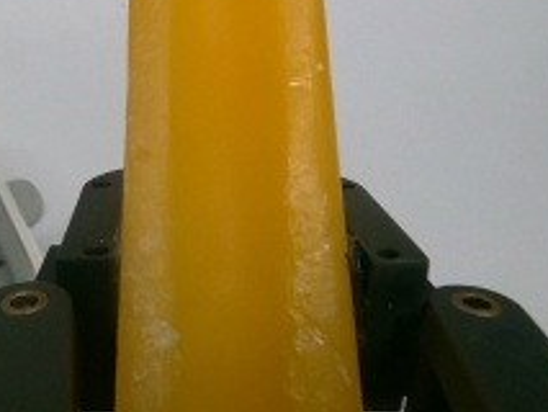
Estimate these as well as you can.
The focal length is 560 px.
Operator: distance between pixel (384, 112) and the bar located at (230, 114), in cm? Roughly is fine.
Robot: 24 cm.
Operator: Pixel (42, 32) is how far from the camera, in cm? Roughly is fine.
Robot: 27 cm.
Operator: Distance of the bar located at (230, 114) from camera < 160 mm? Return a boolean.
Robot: True
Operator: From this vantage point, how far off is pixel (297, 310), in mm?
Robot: 77 mm.
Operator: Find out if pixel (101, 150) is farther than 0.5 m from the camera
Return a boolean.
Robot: False
